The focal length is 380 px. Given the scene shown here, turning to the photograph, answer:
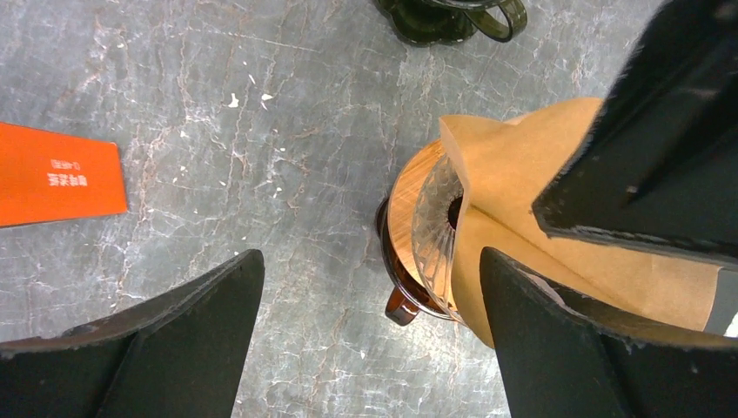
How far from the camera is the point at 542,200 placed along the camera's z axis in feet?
0.417

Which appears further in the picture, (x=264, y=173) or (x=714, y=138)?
(x=264, y=173)

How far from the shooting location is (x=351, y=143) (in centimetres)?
30.2

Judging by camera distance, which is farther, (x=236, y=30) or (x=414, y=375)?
(x=414, y=375)

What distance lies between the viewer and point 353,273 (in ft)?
1.010

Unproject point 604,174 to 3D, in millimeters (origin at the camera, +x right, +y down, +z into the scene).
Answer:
(64, -10, 104)

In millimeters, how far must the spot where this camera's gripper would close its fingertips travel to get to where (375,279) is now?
165

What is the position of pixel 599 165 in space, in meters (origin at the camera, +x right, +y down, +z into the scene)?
(0.063, -0.013, 0.106)

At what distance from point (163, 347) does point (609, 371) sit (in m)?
0.087

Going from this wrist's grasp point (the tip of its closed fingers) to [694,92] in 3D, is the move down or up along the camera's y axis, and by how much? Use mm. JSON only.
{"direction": "up", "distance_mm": 45}

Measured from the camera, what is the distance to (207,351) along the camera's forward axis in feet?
0.324

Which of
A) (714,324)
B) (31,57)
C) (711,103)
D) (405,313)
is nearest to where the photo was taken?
(711,103)

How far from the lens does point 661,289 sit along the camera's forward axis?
0.138 metres

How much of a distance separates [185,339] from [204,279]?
0.025m

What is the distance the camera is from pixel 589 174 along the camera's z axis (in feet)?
0.358

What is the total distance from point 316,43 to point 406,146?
0.108 metres

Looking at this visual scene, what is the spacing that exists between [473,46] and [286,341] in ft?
0.937

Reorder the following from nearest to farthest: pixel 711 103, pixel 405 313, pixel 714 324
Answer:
pixel 711 103
pixel 405 313
pixel 714 324

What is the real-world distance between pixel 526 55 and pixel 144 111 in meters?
0.309

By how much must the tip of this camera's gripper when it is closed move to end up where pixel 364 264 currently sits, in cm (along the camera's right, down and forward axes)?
(-0.7, 2.5, 15.9)

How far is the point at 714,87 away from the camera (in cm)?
7.7

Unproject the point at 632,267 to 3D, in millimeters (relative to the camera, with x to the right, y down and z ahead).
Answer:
(99, 22, 143)

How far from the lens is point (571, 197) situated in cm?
11.5

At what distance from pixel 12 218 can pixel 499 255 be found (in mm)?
231

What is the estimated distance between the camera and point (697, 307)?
0.133m

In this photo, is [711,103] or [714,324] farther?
[714,324]

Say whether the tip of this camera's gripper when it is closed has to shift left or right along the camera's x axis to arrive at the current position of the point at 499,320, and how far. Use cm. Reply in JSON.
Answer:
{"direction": "right", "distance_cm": 4.3}
